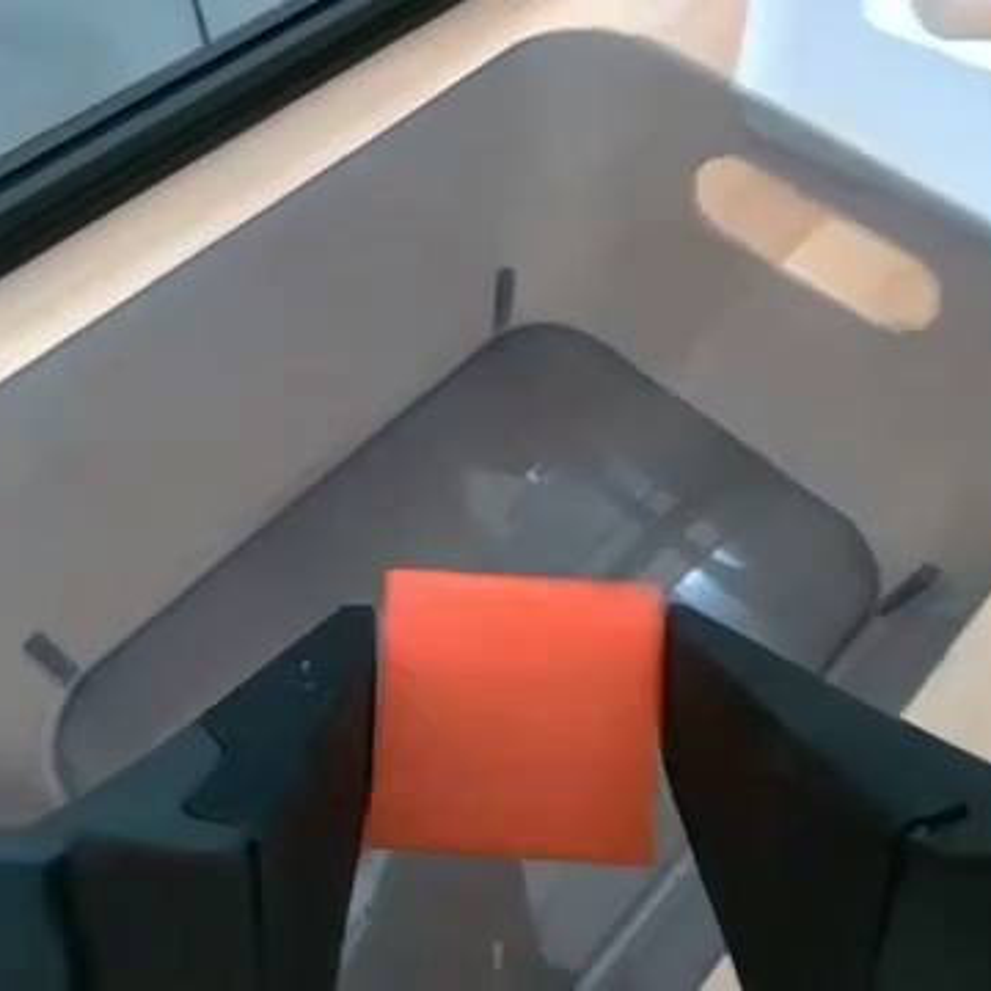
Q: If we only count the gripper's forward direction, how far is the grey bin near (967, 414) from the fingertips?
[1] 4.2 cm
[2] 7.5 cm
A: [2]
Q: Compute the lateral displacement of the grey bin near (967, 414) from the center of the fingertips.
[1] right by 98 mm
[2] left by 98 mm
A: [1]
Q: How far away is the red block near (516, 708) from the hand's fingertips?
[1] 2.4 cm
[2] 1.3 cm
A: [2]
